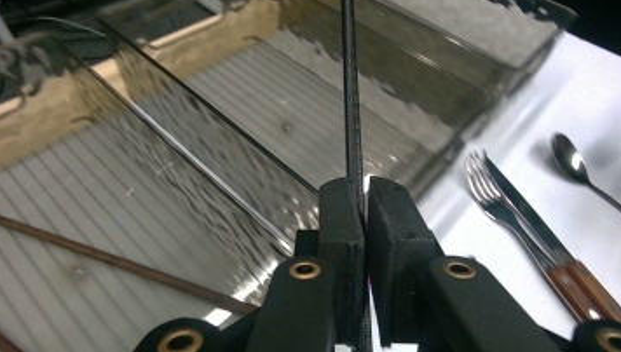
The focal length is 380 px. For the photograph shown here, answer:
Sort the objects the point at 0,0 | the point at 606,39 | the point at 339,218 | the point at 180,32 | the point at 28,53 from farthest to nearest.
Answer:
the point at 0,0, the point at 606,39, the point at 180,32, the point at 28,53, the point at 339,218

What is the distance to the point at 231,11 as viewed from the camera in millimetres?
371

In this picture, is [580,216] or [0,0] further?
[0,0]

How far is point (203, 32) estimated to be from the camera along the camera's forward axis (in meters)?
0.363

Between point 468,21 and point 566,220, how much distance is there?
10.00 inches

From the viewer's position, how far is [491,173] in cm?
31.6

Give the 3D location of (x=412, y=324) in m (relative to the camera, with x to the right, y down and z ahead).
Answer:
(0.022, 0.031, 0.078)

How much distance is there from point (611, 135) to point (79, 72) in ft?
1.543

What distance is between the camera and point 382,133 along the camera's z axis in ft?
1.102

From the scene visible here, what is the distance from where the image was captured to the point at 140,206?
0.270 m

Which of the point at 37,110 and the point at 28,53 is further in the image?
the point at 37,110

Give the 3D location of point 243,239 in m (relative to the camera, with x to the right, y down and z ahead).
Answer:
(-0.039, 0.037, 0.220)

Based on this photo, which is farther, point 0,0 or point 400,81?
point 0,0

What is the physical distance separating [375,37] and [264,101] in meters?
0.114

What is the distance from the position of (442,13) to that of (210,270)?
1.299ft

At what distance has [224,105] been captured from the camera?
0.344 metres

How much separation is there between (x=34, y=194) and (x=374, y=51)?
0.278 meters

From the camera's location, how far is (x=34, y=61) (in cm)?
26.9

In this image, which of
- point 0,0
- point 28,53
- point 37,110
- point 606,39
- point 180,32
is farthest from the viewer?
point 0,0

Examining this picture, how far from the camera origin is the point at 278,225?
0.864ft

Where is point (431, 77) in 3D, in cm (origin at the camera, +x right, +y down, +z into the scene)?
(9.3, -7.6, 28.8)

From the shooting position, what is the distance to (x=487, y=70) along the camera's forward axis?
0.294 metres

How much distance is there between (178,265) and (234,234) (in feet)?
0.164
